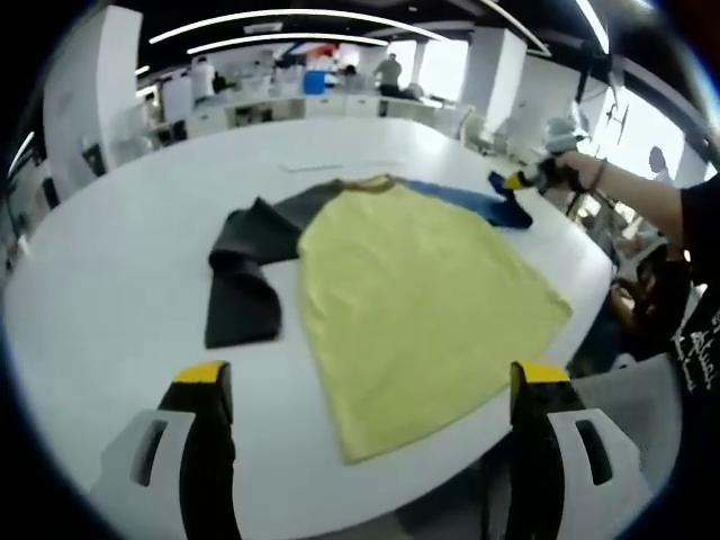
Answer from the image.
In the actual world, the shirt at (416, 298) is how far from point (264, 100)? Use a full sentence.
The distance separating the shirt at (416, 298) and point (264, 100) is roughly 90.8 inches.

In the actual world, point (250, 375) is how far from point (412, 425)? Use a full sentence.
The distance separating point (250, 375) and point (412, 425) is roughly 5.9 inches.

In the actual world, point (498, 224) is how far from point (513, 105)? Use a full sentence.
The distance separating point (498, 224) and point (513, 105) is roughly 181.0 inches.

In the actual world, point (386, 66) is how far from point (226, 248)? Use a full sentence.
The distance separating point (386, 66) and point (226, 248) is roughly 202.0 inches.

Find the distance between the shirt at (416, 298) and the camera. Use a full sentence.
The shirt at (416, 298) lies at roughly 10.4 inches from the camera.

